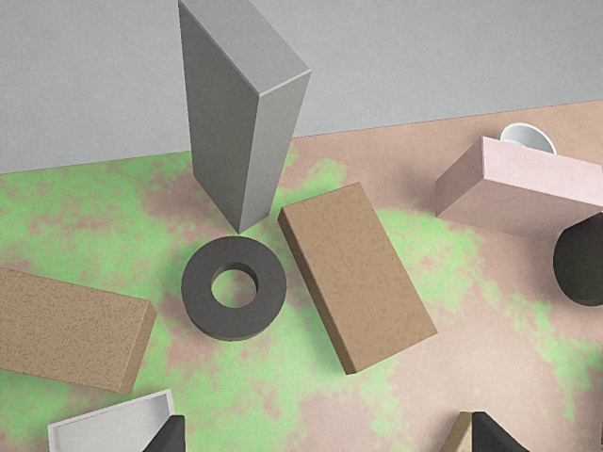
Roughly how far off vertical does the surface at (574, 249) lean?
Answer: 0 deg
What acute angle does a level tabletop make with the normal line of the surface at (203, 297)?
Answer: 90 deg
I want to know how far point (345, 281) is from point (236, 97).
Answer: 15.5 centimeters
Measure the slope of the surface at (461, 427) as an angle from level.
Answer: 90 deg
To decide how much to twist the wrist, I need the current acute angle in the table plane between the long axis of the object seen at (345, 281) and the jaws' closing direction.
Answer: 66 deg
